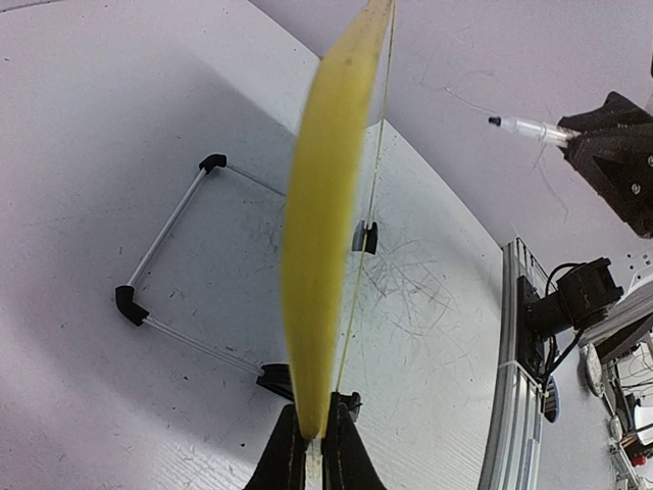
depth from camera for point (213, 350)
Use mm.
Approximately 205 millimetres.
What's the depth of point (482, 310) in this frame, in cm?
Approximately 43 centimetres.
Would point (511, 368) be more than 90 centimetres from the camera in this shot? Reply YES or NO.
NO.
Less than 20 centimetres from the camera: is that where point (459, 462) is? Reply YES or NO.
NO.
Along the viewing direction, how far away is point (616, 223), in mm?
Approximately 484 millimetres.
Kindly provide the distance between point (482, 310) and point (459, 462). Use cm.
Approximately 22 centimetres.
